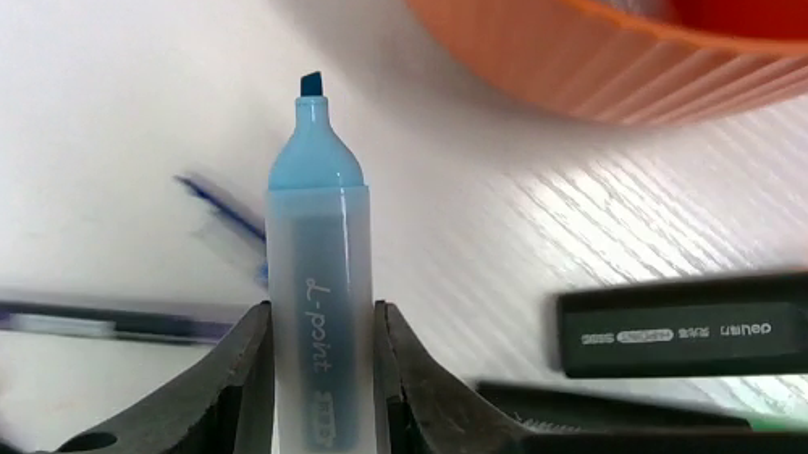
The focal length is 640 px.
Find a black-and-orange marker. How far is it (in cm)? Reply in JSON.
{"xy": [708, 322], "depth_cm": 16.7}
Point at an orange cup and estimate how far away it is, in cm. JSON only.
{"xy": [606, 47], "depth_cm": 10.6}
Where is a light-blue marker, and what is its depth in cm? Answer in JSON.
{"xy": [317, 312], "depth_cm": 14.0}
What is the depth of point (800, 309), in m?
0.163
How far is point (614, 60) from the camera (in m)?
0.111
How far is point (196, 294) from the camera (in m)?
0.199
